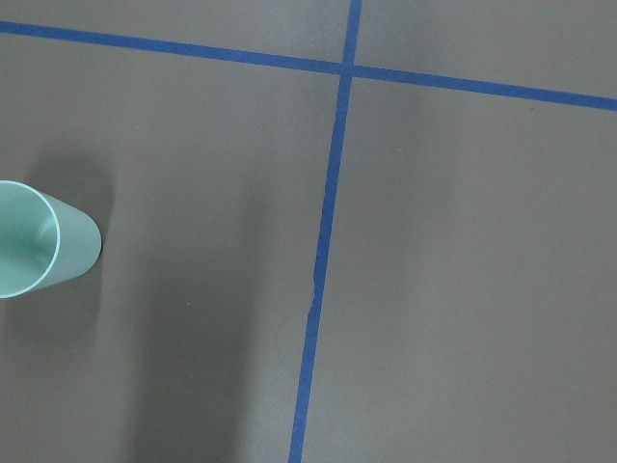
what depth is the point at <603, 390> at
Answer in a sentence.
The point at <603, 390> appears at a camera distance of 14.4 inches.
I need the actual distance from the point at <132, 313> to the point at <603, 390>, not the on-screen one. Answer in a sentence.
The distance separating the point at <132, 313> and the point at <603, 390> is roughly 15.5 inches.
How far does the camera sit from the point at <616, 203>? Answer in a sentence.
The point at <616, 203> has a depth from the camera of 14.7 inches.
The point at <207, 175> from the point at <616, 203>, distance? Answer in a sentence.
Measured point to point, the point at <207, 175> and the point at <616, 203> are 13.6 inches apart.
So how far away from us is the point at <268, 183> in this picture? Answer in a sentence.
The distance from the camera to the point at <268, 183> is 14.8 inches.
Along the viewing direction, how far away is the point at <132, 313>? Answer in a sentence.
From the viewpoint of this photo, the point at <132, 313> is 14.5 inches away.
